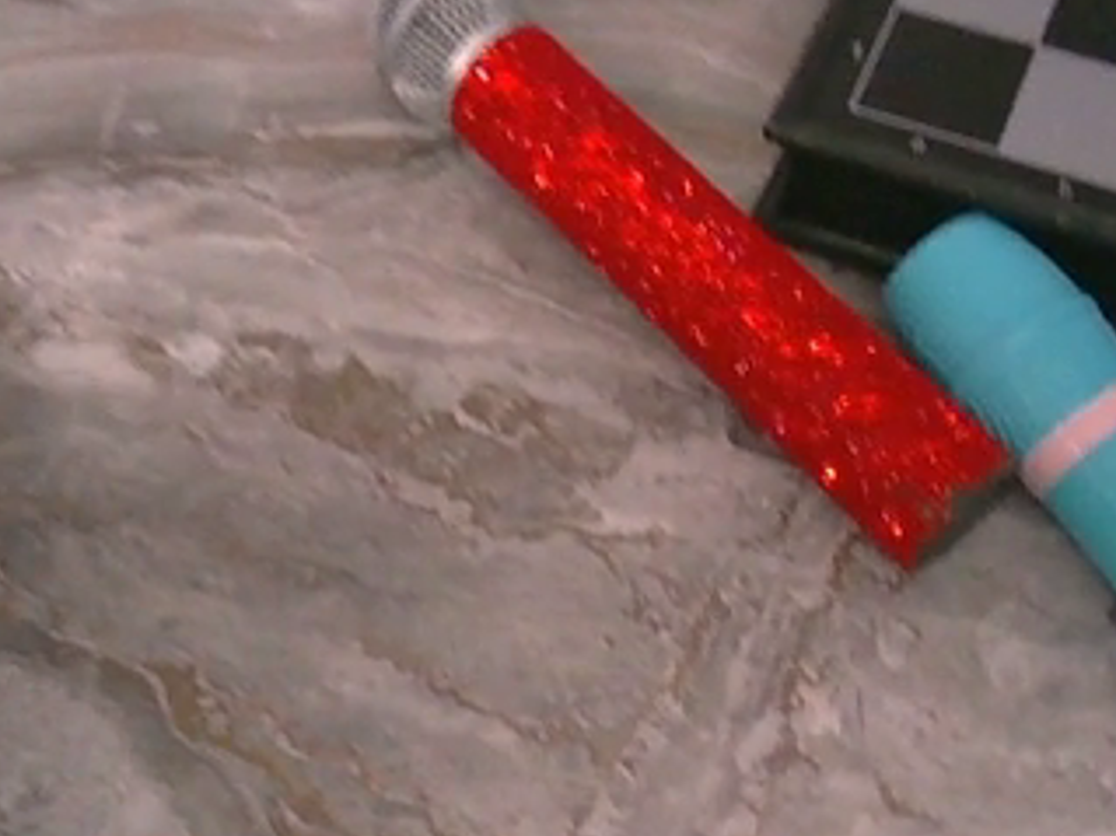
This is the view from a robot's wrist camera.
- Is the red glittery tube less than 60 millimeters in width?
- Yes
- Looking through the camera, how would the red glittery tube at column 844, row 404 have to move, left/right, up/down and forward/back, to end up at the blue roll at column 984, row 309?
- Right: 35 millimeters / up: 24 millimeters / forward: 1 millimeter
